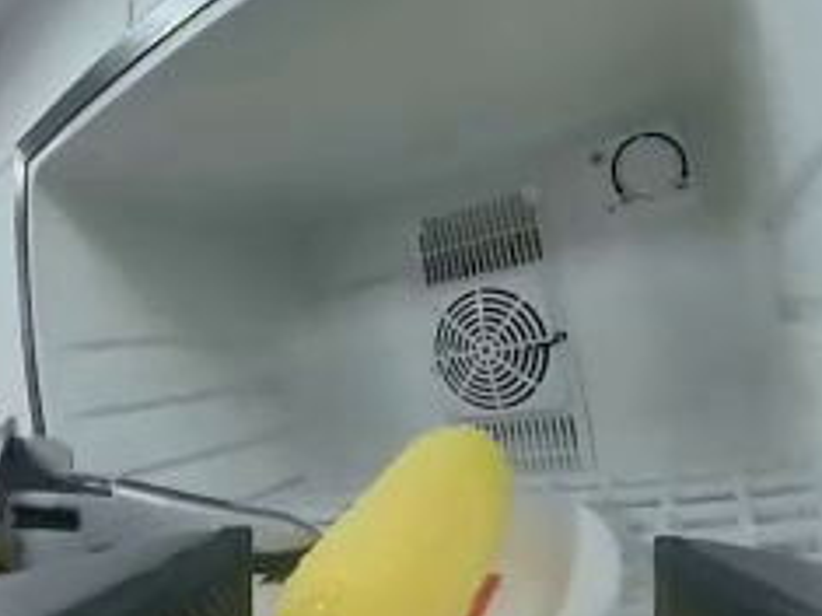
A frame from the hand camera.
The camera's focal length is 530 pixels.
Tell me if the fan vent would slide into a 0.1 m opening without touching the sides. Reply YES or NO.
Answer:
YES.
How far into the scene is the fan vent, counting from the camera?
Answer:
Somewhere near 0.339 m.
